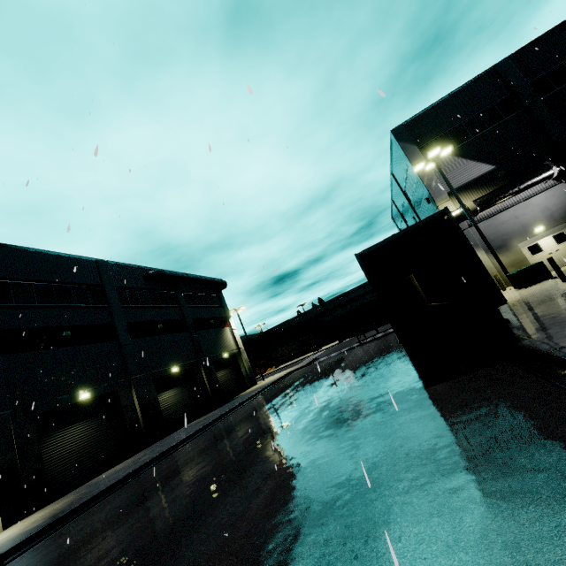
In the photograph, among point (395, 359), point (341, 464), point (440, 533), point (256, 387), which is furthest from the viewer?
point (256, 387)

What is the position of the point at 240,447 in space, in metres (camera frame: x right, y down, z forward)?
(-1.43, 5.63, 9.66)

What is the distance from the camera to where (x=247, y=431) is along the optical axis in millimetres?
11922

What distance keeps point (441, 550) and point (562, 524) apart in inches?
40.8

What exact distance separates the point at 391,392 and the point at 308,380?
11.7 metres

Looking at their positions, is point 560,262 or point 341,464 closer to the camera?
point 341,464

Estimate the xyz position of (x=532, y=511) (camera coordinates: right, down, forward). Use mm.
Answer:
(2360, 2160, 2674)

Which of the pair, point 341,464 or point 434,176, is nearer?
point 341,464

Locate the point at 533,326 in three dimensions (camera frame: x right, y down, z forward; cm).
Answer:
(673, 117, 759)

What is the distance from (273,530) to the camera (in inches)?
165

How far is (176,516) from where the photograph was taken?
6305 mm

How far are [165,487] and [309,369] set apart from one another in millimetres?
19744

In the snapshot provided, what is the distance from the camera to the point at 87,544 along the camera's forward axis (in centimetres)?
701

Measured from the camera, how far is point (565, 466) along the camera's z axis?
3018 mm

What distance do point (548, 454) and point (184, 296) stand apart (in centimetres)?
3123

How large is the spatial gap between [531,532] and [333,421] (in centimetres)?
588

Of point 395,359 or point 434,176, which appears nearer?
point 395,359

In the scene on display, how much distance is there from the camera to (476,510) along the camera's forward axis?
2963 mm

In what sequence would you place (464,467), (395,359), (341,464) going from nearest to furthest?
(464,467)
(341,464)
(395,359)

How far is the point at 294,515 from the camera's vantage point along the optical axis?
14.2 feet

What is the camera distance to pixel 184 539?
5.08 meters

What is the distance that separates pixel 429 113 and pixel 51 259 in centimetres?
3048

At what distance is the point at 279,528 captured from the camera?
4172mm
